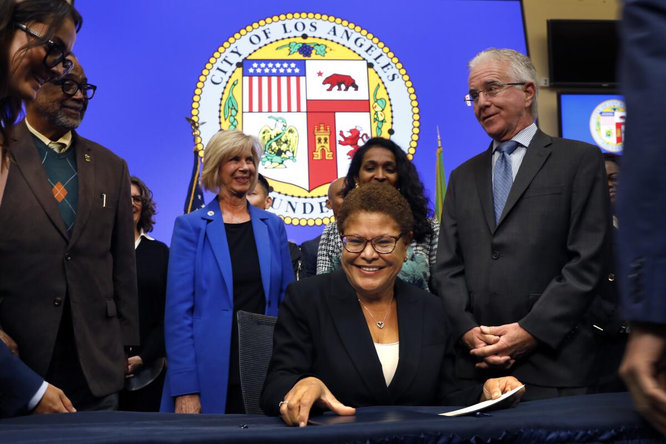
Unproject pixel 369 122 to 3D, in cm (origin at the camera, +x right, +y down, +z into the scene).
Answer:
(28, -77, 537)

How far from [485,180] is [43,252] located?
5.15 feet

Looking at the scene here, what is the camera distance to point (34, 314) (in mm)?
2242

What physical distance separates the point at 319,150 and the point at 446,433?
442 centimetres

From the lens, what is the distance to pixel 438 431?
1.04 metres

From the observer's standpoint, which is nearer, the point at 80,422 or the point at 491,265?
the point at 80,422

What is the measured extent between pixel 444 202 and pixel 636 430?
1677 mm

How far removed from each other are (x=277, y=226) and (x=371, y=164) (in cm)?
54

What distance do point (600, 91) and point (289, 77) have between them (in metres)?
2.89

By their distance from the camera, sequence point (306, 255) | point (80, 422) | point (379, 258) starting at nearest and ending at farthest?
1. point (80, 422)
2. point (379, 258)
3. point (306, 255)

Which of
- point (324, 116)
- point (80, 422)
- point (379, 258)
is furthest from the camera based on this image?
point (324, 116)

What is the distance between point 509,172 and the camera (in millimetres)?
2525

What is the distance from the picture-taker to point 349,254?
219 cm

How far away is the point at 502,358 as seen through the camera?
88.0 inches

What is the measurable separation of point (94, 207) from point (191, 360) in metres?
0.83

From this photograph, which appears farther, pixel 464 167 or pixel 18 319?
pixel 464 167

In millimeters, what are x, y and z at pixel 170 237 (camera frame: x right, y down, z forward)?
(-1193, 112, 5035)

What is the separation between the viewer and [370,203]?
2.25 m

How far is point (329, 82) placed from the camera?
5422 millimetres

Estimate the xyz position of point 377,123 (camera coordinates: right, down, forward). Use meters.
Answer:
(0.34, -0.77, 5.36)

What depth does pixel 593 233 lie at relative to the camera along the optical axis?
7.52 ft

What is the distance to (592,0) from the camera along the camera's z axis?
651 cm

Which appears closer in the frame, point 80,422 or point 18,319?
point 80,422
